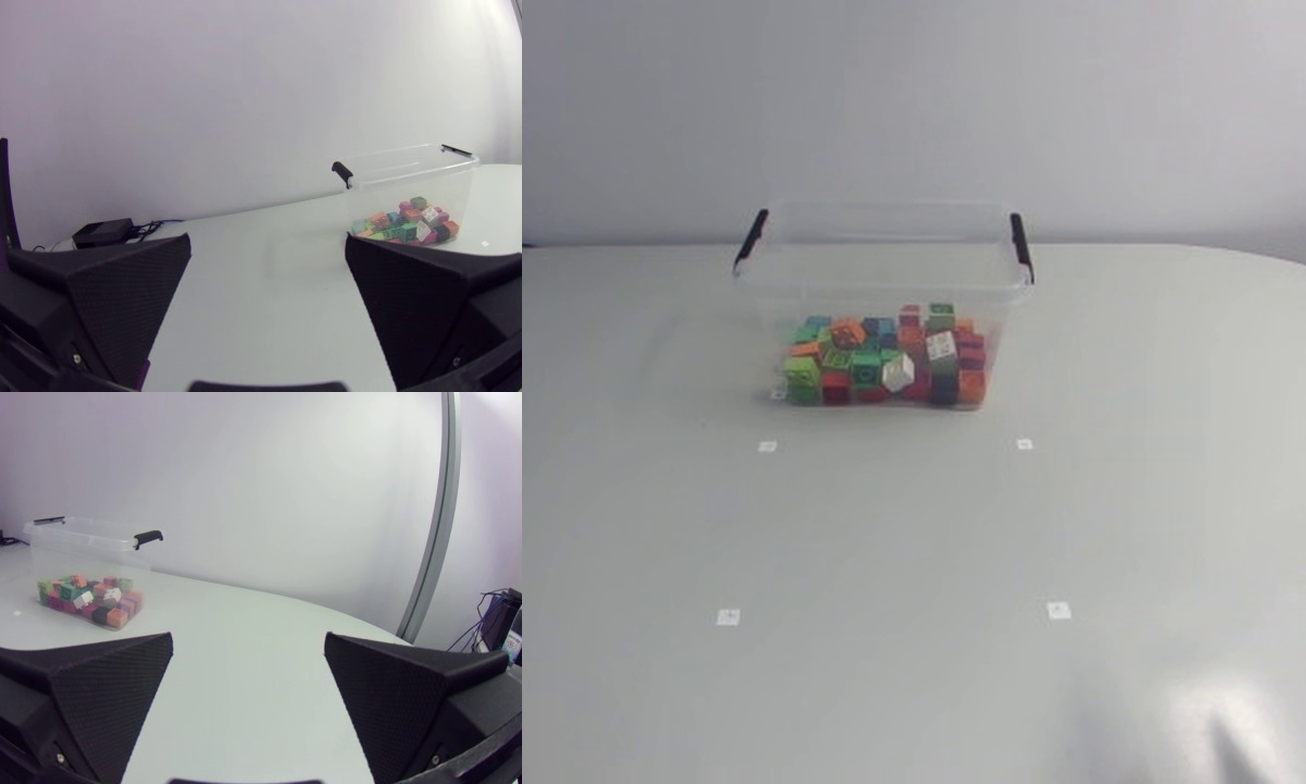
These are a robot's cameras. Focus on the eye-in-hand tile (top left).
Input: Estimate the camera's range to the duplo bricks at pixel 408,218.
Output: It's about 38.3 centimetres away.
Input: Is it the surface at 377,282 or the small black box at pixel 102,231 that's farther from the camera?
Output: That's the small black box at pixel 102,231.
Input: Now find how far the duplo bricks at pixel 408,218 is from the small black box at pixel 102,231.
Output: 87.1 centimetres or so.
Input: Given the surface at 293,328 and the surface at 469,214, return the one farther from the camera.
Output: It's the surface at 469,214.
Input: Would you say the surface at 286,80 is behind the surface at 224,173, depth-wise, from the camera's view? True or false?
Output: false
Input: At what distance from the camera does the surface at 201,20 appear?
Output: It's roughly 61.2 centimetres from the lens.
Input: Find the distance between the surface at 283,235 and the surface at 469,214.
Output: Somewhere around 50.0 centimetres.
